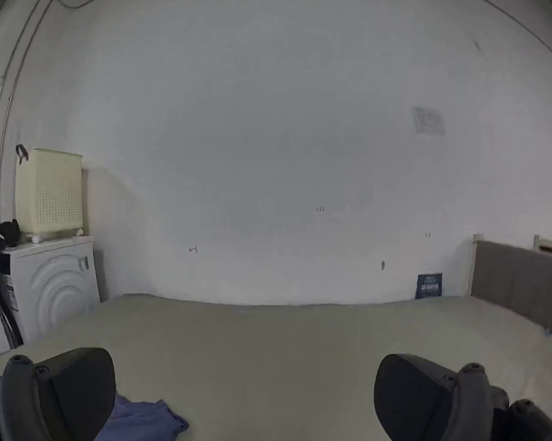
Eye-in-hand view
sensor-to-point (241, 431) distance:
13.0 inches
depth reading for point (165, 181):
46.3 inches
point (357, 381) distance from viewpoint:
19.4 inches
